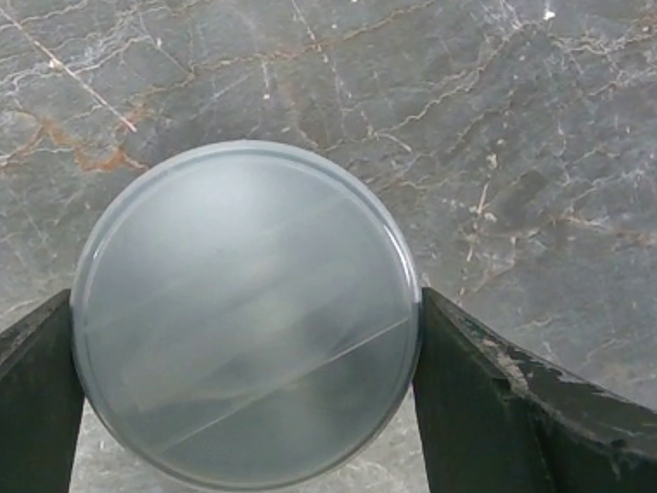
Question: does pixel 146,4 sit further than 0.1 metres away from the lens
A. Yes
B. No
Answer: A

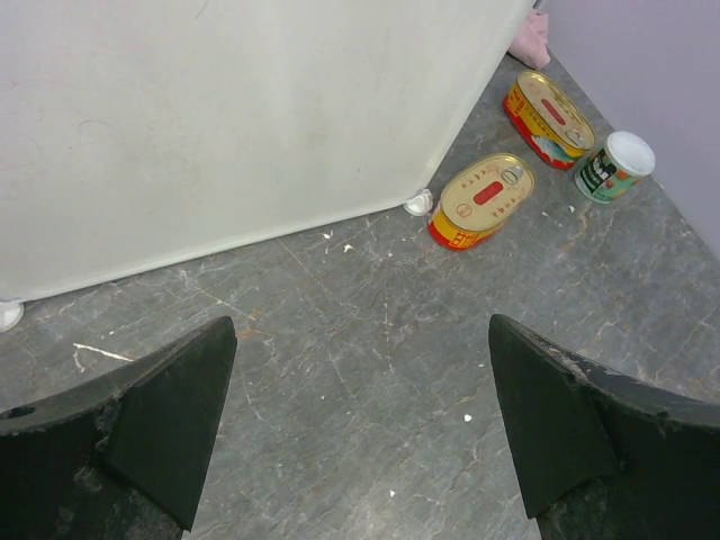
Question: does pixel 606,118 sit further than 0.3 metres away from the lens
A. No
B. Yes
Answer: B

